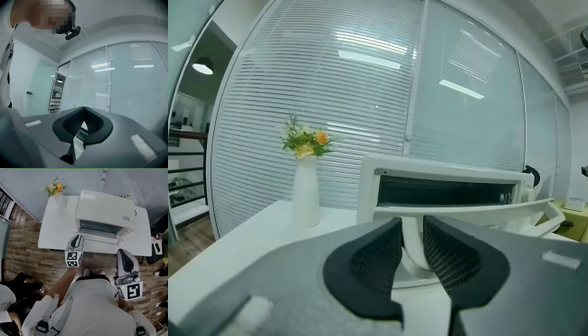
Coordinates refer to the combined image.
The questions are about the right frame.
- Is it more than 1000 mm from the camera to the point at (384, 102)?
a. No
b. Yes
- a
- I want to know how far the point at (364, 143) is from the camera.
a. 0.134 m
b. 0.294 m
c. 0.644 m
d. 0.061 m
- c
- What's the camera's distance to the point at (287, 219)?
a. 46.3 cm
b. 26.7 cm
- a
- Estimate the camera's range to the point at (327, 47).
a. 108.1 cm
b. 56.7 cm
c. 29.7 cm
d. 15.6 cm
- b
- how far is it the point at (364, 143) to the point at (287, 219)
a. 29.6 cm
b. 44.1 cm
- b
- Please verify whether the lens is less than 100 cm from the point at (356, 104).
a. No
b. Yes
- b
